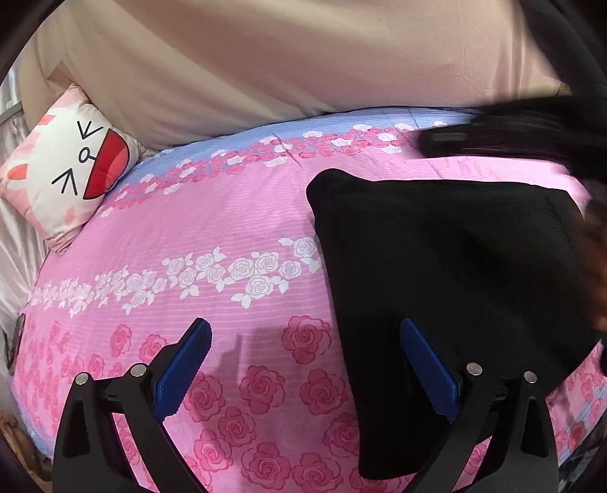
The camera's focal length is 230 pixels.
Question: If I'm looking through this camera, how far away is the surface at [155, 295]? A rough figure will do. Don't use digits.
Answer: twenty-one centimetres

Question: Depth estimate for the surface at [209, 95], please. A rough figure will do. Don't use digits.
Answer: thirty-eight centimetres

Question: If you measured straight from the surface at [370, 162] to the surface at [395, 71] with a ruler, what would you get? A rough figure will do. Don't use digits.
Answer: twenty-three centimetres

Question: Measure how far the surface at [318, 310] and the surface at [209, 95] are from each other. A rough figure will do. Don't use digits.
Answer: forty-seven centimetres

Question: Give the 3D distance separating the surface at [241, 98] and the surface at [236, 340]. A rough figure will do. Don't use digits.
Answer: forty-six centimetres

